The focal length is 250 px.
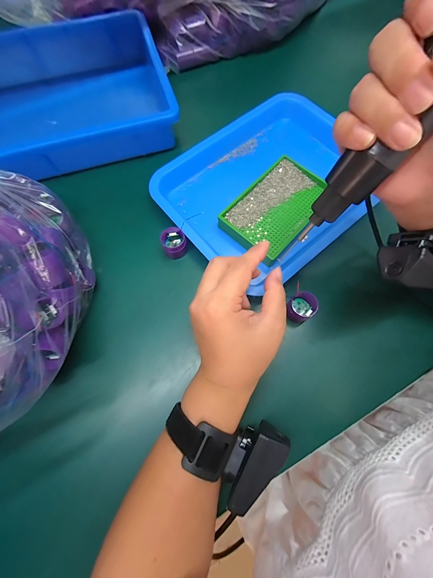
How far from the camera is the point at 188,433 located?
194 millimetres

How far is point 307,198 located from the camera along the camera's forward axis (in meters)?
0.334

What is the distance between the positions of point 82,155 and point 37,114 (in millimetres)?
152

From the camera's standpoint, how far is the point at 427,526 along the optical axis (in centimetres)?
15.8

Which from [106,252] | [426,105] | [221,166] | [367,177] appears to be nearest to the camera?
[426,105]

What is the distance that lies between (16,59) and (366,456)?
71.4 centimetres

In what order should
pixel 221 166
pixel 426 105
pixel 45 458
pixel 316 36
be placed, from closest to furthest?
pixel 426 105 < pixel 45 458 < pixel 221 166 < pixel 316 36

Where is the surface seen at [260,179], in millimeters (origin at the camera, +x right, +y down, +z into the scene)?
(60, -148, 337)

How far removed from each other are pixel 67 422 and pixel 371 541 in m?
0.279

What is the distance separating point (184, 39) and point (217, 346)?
1.640ft

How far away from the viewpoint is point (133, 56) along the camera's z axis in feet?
1.416

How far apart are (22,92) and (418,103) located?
22.84 inches

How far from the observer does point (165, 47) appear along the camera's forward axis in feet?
1.377

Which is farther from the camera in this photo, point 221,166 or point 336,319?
point 221,166

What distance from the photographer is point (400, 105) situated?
0.127m

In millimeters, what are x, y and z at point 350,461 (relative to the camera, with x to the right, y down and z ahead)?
(121, 155, 224)

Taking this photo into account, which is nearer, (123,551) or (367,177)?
(367,177)

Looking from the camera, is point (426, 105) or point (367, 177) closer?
point (426, 105)

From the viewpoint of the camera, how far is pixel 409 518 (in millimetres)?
164

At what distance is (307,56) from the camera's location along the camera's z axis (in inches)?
19.34

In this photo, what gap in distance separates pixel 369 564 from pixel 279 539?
0.097 m

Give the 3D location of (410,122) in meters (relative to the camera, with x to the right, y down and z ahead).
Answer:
(0.099, -0.085, 0.128)

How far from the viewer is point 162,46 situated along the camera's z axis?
42.0 centimetres
